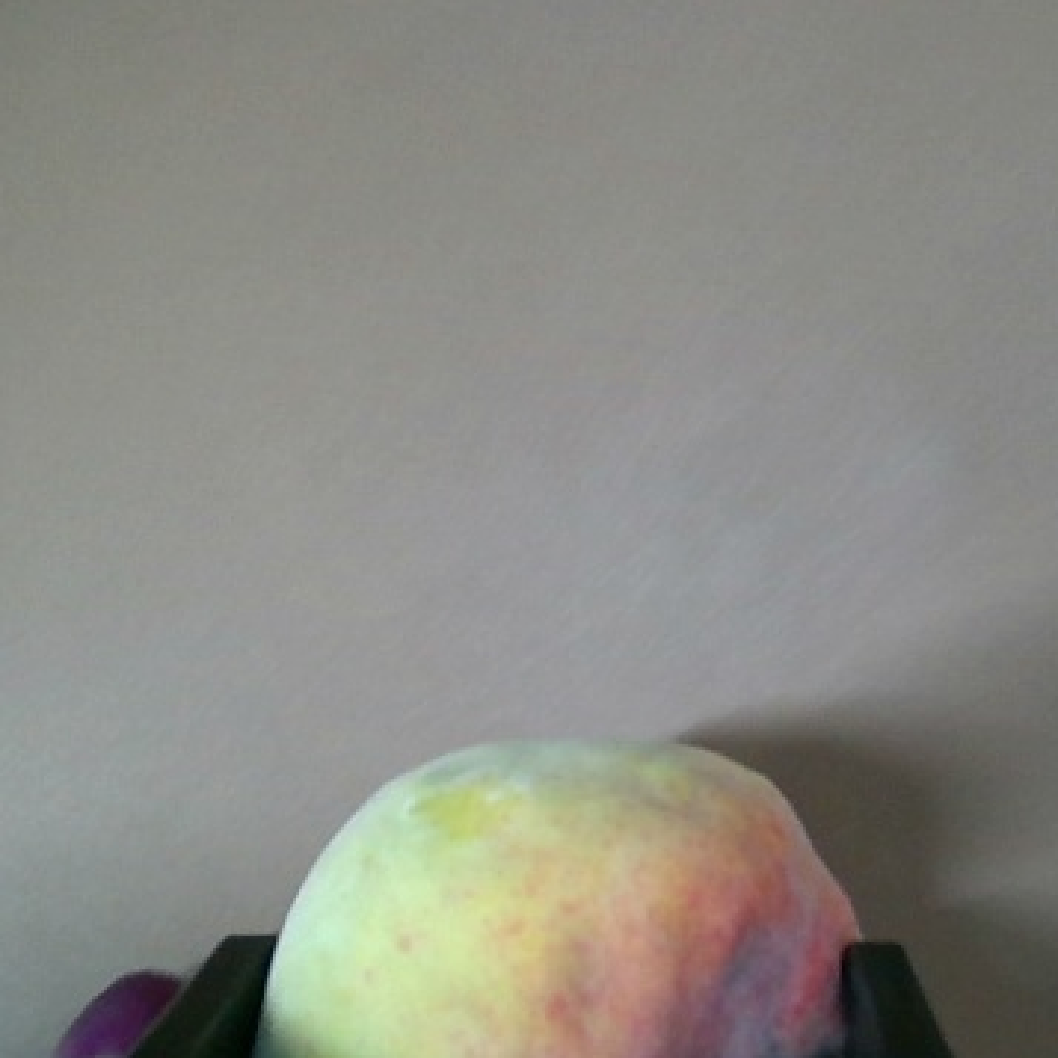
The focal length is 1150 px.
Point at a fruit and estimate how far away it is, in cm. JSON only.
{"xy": [543, 955], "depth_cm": 11.7}
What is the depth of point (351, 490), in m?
0.230
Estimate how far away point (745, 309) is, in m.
0.205
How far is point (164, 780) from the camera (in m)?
0.241
